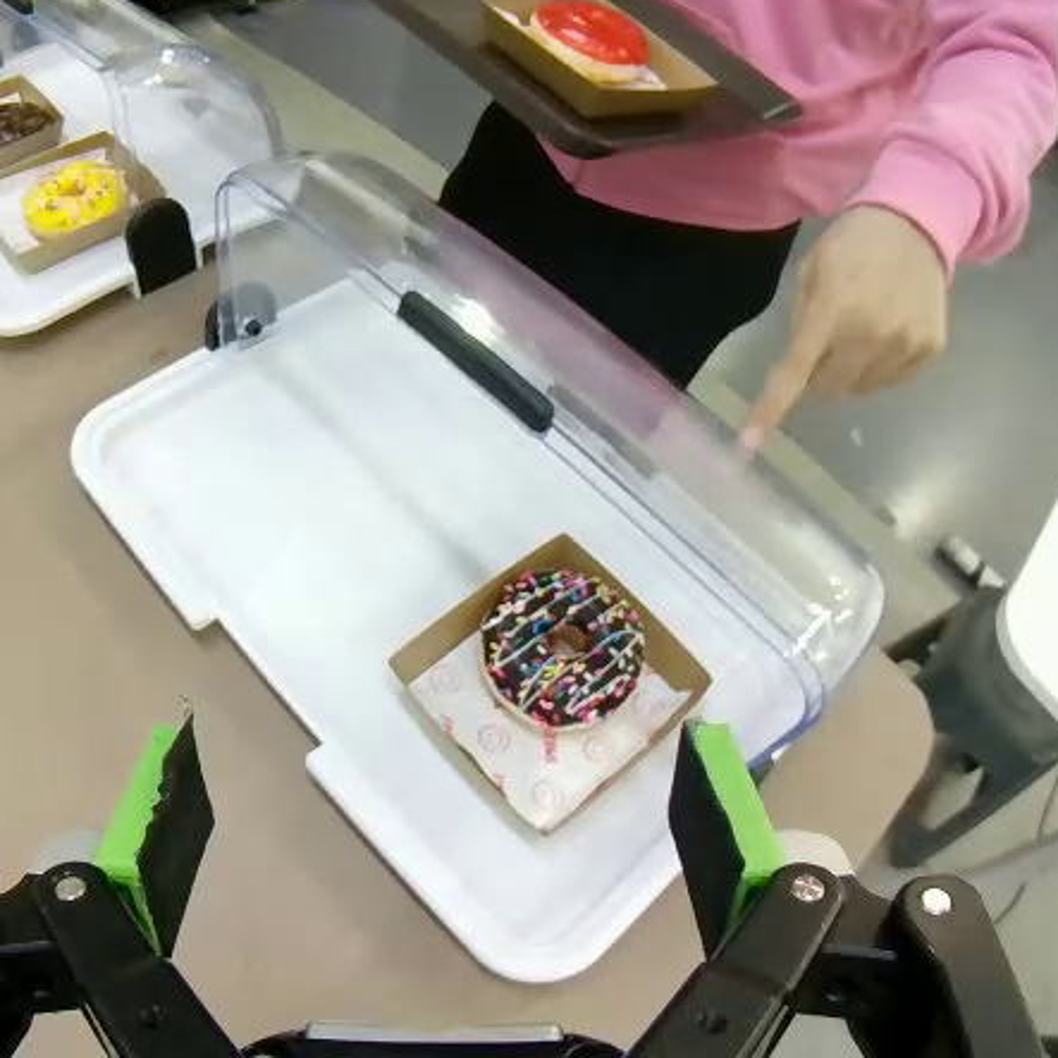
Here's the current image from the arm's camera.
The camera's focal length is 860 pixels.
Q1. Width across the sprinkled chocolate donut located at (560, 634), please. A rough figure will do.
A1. ~9 centimetres.

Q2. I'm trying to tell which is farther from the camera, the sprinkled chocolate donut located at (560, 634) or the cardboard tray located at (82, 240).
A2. The cardboard tray.

